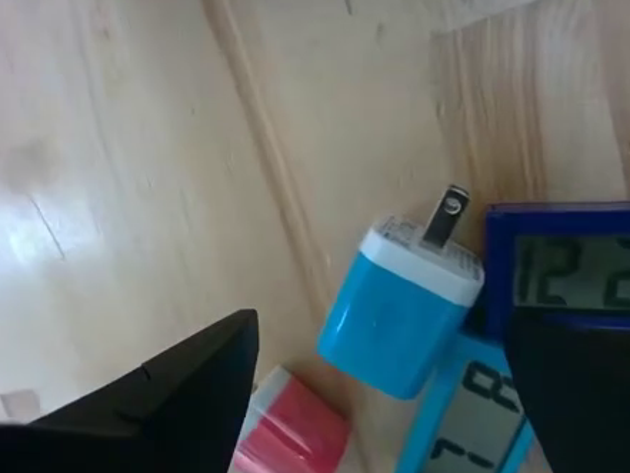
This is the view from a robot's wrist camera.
**Question:** Is the pink charger near column 295, row 439 farther from the camera than the blue clock near column 616, row 273, or is it the other way around?
**Answer:** the pink charger

**Question:** I'm trying to tell which is farther from the camera, the surface at column 400, row 309 or the surface at column 166, row 27.
**Answer:** the surface at column 166, row 27

**Question:** Which sits closer to the camera, the blue charger near column 397, row 310 or the surface at column 527, row 342, in this frame?
**Answer:** the surface at column 527, row 342

**Question:** what is distance of the surface at column 512, row 123 to the camera
**Answer:** 12.7 centimetres

**Question:** What's farther from the viewpoint: the surface at column 379, row 65 or the surface at column 403, row 269?
**Answer:** the surface at column 379, row 65

**Question:** Quick one: depth of the surface at column 202, row 242?
**Answer:** 16.6 centimetres

**Question:** How much is the distance from the blue charger near column 397, row 310 to the pink charger near column 295, row 439?
**Answer:** 5.7 centimetres

